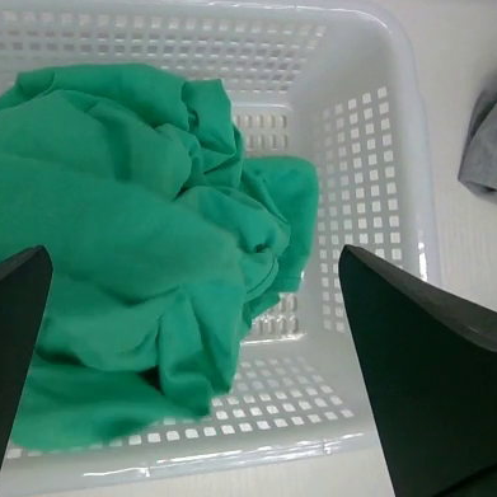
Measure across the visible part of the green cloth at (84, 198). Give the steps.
Physical span ≈ 23.5 cm
Edge pixels: (5, 93), (228, 390)
Span in the image = √((228 − 5)² + (390 − 93)²) = 371 px
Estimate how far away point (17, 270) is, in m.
0.12
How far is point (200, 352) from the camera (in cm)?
29.0
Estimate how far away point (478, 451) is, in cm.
7.7
